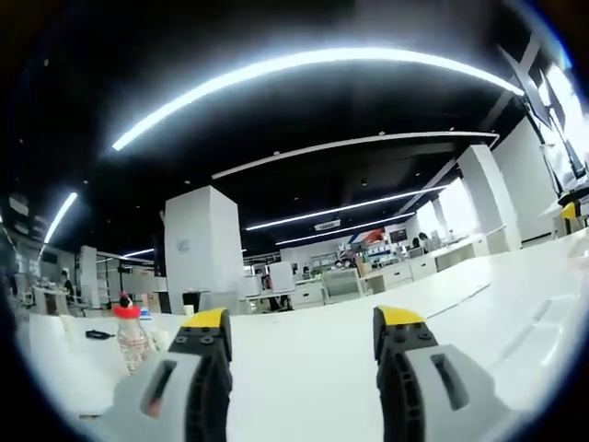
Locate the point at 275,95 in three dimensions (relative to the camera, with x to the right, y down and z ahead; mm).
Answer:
(-284, -1451, 1921)

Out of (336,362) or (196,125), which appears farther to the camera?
(196,125)

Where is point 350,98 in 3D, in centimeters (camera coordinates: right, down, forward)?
(64.3, -156.2, 208.4)

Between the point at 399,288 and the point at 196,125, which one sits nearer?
the point at 399,288

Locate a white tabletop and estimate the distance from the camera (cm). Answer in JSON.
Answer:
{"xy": [304, 387], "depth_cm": 25.2}

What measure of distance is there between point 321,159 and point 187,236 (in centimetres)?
261.2

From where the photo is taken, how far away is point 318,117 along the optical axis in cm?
236.4

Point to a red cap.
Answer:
(126, 312)

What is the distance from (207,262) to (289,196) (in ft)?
7.394

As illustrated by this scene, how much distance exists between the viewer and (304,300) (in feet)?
7.623

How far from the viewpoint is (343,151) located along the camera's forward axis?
3.108 metres

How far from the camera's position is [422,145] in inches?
121.52

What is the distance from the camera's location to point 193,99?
1.439 meters

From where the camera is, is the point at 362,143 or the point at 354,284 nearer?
the point at 354,284

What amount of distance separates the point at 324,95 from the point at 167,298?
405.3 cm

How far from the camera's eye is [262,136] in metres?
2.529

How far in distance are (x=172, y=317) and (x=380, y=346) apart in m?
1.532

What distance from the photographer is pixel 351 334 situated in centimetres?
49.3

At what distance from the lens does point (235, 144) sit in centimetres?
253.3
